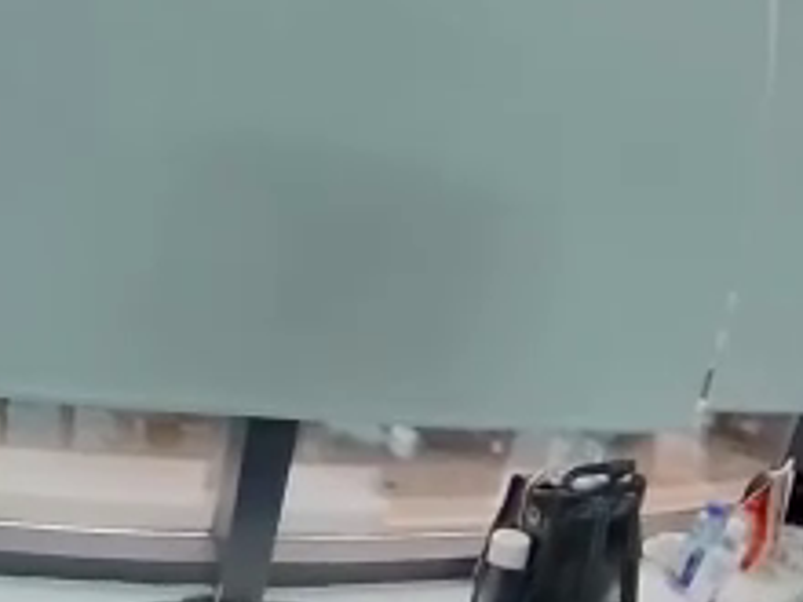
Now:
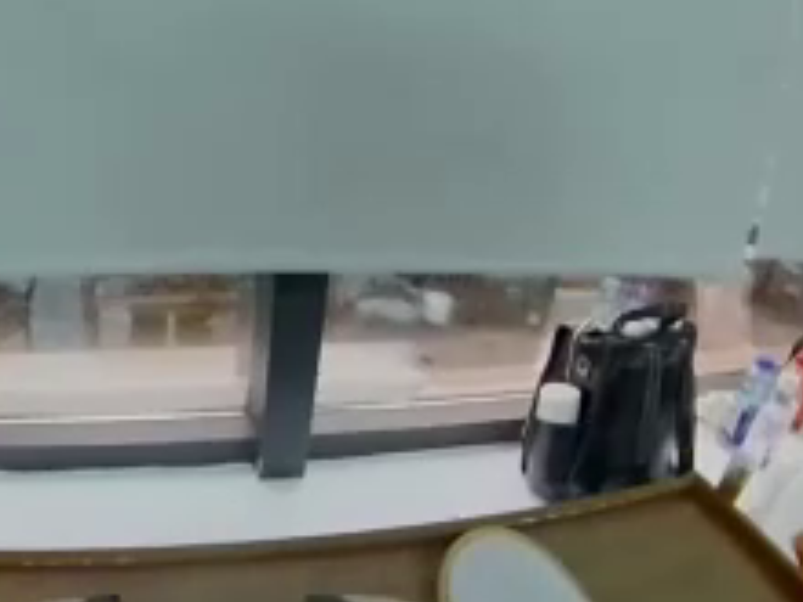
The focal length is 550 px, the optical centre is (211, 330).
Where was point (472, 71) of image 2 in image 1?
[445, 244]
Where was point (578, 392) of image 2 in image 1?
[528, 539]
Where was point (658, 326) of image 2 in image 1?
[608, 481]
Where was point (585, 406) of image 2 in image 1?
[534, 553]
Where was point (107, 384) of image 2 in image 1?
[77, 491]
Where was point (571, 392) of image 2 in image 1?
[521, 538]
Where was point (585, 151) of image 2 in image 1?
[546, 317]
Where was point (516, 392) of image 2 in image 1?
[472, 528]
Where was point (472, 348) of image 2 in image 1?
[435, 477]
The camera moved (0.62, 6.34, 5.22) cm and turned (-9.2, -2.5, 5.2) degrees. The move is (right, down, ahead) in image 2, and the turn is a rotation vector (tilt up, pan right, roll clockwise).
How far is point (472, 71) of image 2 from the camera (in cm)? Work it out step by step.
Match in image 1: (445, 244)
Lens distortion: too large to triangulate
Depth by eye ≈ 58.9 cm
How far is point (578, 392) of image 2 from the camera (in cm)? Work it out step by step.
Match in image 1: (528, 539)
Lens distortion: too large to triangulate
Depth by eye ≈ 75.8 cm
